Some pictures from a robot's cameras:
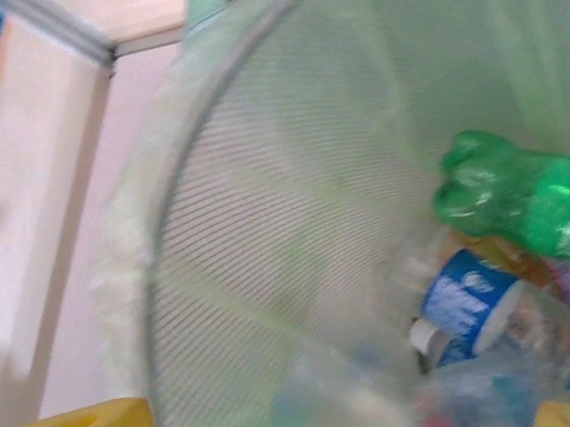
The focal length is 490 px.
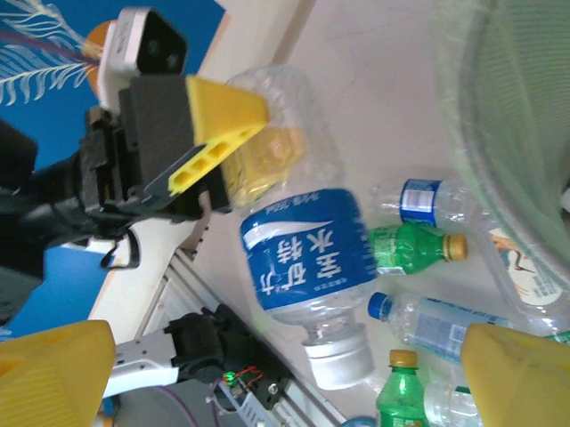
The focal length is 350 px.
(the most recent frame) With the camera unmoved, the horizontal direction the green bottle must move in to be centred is left.
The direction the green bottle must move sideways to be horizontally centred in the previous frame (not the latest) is left.
